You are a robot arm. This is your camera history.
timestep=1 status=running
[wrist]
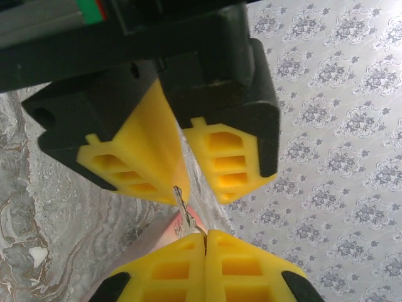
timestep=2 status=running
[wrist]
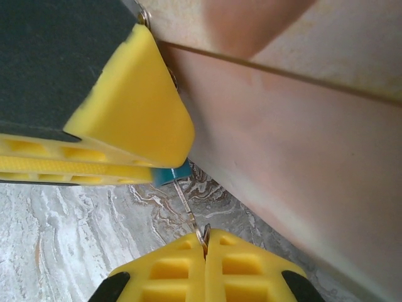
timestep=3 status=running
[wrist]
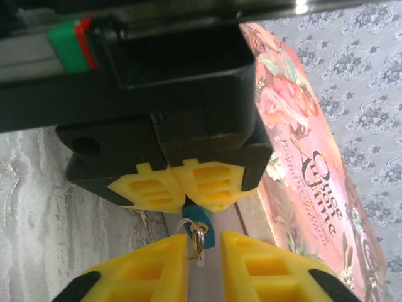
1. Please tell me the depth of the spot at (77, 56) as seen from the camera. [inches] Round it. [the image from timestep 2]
2 in.
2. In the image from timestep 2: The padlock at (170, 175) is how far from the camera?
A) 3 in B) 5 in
A
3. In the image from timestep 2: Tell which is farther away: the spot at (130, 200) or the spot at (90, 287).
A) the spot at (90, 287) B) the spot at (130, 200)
B
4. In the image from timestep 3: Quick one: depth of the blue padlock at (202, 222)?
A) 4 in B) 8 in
A
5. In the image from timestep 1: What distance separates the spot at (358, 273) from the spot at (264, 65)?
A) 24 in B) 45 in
A
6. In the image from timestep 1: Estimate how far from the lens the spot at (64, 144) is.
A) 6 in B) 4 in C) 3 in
C
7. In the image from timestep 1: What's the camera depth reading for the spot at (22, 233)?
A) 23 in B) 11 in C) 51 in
B
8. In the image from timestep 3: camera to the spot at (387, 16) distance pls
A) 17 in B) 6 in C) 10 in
A
